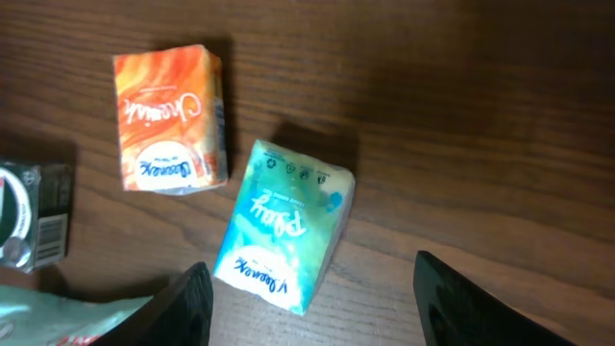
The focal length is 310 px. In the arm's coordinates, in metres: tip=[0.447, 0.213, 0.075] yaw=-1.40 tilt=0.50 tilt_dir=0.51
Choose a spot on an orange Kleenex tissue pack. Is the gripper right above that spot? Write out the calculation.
Orange Kleenex tissue pack: pixel (167, 80)
Where the gripper would land: (323, 251)
Gap right in the image ~ -0.079 m
Gap up in the image ~ 0.083 m
Image right, in the arm's axes = (cos(yaw), sin(yaw)) = (cos(-1.40), sin(-1.40)) = (0.170, -0.985)
Image up, in the arm's axes = (-sin(yaw), cos(yaw)) = (0.985, 0.170)
Move = gap right * image right + gap up * image up = -0.079 * (0.170, -0.985) + 0.083 * (0.985, 0.170) = (0.068, 0.092) m
Target = tip + move = (0.447, 0.213) + (0.068, 0.092) = (0.515, 0.305) m
Distance to move = sqrt(0.068**2 + 0.092**2) = 0.114 m
Lined up (within 0.02 m)? 0.114 >= 0.02, so no
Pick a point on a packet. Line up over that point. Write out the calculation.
Packet: pixel (289, 217)
Where the gripper would land: (323, 251)
Gap right in the image ~ -0.016 m
Gap up in the image ~ 0.016 m
Image right, in the arm's axes = (cos(yaw), sin(yaw)) = (cos(-1.40), sin(-1.40)) = (0.170, -0.985)
Image up, in the arm's axes = (-sin(yaw), cos(yaw)) = (0.985, 0.170)
Move = gap right * image right + gap up * image up = -0.016 * (0.170, -0.985) + 0.016 * (0.985, 0.170) = (0.013, 0.018) m
Target = tip + move = (0.447, 0.213) + (0.013, 0.018) = (0.460, 0.231) m
Distance to move = sqrt(0.013**2 + 0.018**2) = 0.022 m
Already lined up (within 0.02 m)? 0.022 >= 0.02, so no
